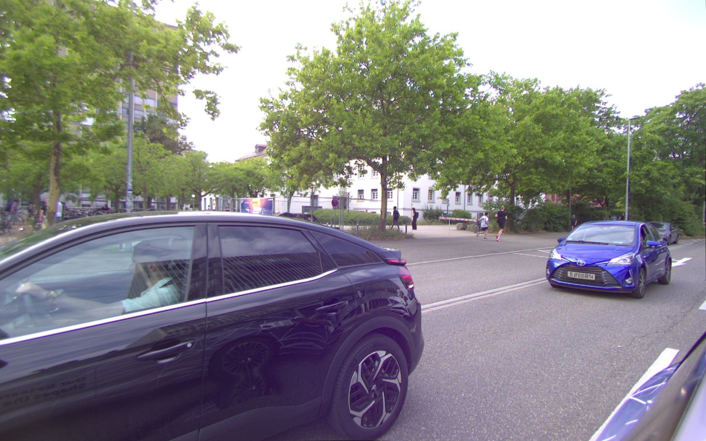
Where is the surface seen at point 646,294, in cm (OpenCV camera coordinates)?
(582, 147, 712)

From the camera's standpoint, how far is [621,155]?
109ft

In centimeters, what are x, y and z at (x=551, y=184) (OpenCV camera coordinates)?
(1298, -197, 2330)

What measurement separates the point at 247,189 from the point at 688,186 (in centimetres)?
4455

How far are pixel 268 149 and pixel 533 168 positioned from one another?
16905mm

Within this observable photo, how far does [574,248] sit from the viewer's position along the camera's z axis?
305 inches

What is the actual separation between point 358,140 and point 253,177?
829 inches

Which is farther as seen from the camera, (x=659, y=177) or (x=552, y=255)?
(x=659, y=177)

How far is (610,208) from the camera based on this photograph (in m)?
43.5

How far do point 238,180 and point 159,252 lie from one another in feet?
103

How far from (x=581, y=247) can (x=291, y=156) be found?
11.4 metres

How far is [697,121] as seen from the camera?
38795 mm

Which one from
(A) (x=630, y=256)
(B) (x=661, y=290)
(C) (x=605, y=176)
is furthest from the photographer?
(C) (x=605, y=176)

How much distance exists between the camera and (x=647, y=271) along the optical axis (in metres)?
7.30

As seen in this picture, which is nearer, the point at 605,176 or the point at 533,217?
the point at 533,217

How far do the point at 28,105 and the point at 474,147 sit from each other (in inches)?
636

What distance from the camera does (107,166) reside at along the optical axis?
840 inches

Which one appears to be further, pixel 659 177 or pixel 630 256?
pixel 659 177

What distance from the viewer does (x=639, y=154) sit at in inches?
1058

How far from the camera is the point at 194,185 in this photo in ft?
95.1

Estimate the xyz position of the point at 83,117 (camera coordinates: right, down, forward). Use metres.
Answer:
(-10.05, -3.62, 13.84)

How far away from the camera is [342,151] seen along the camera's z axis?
1458 cm

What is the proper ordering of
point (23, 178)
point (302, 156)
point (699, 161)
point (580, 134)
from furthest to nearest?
point (699, 161)
point (580, 134)
point (23, 178)
point (302, 156)
